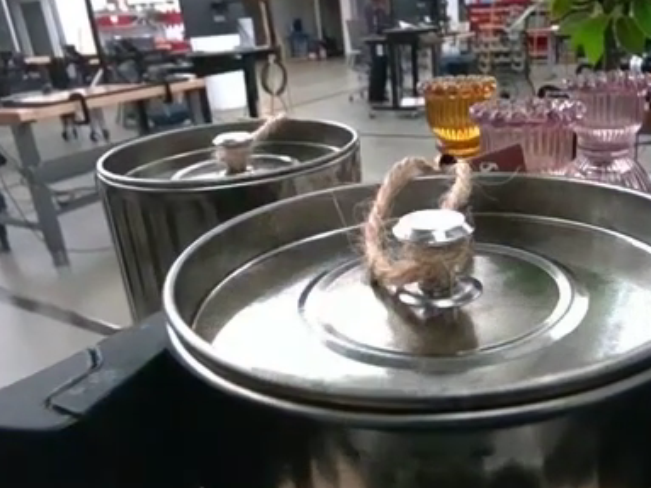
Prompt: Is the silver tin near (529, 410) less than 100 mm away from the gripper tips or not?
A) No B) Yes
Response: B) Yes

